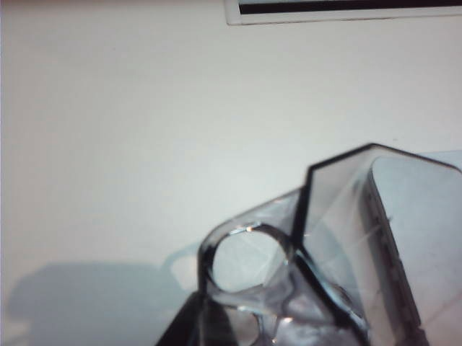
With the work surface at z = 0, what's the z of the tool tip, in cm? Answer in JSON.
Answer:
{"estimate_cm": 10.1}
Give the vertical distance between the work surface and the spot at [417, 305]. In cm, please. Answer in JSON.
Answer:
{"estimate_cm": 2.0}
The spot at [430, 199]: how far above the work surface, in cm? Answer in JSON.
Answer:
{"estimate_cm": 2.1}
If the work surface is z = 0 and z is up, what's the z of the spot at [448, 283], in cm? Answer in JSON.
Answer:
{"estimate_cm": 2.1}
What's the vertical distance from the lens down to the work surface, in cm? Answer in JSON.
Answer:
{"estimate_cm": 20.2}
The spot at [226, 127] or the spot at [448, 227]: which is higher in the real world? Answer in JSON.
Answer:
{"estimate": "spot at [448, 227]"}
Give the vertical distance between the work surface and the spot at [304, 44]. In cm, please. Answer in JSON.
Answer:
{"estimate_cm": 0.0}
